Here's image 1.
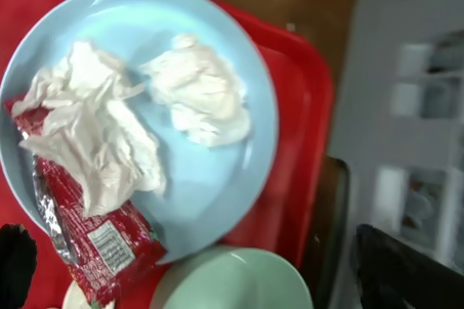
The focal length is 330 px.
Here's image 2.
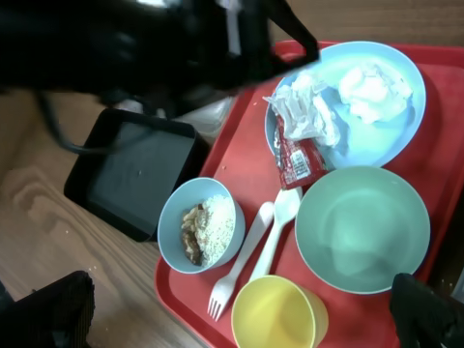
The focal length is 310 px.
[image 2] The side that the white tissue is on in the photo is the right.
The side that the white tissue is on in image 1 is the left.
